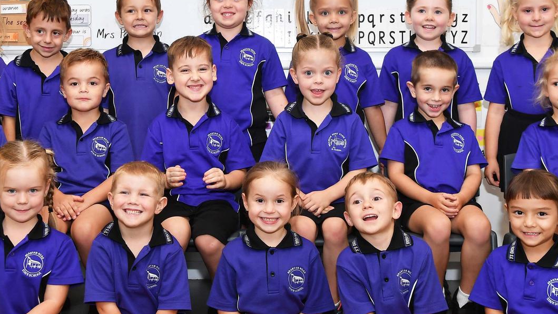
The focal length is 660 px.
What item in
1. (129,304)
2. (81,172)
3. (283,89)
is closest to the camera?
(129,304)

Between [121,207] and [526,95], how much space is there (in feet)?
6.64

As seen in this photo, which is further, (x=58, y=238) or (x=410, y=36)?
(x=410, y=36)

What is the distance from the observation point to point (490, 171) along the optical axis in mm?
3200

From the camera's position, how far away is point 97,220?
269 cm

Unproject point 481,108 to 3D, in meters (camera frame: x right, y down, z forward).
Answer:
(1.20, -0.29, 3.99)

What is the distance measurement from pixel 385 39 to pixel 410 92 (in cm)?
60

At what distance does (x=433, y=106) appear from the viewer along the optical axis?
3.00 m

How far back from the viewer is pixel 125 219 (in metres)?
2.43

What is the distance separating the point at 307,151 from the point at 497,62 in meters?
1.15

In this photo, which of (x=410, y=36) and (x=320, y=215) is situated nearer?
(x=320, y=215)

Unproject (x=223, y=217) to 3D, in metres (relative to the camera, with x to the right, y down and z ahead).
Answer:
(-0.23, 0.25, 2.76)

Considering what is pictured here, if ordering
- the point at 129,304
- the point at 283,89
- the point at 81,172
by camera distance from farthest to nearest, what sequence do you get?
the point at 283,89 → the point at 81,172 → the point at 129,304

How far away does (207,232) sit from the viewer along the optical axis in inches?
105

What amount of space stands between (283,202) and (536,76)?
5.02 feet

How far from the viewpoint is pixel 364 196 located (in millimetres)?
2467

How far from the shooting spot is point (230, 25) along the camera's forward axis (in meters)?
3.34

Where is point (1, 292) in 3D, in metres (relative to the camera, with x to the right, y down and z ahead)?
(-1.02, 0.50, 2.40)

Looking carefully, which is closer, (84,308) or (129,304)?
(129,304)

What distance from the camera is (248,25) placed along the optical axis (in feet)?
12.8

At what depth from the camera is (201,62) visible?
9.84ft

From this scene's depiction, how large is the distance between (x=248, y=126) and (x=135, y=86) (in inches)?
23.7

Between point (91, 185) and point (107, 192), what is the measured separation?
105mm
